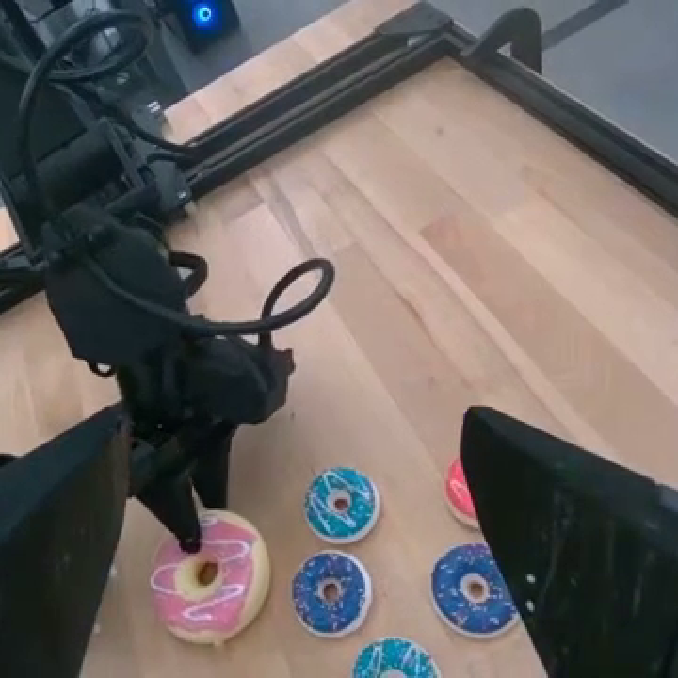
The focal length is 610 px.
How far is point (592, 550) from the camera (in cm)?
7.4
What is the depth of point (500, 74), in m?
0.571
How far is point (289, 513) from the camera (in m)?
0.420
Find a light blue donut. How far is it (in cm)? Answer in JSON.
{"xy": [341, 483], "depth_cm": 40.3}
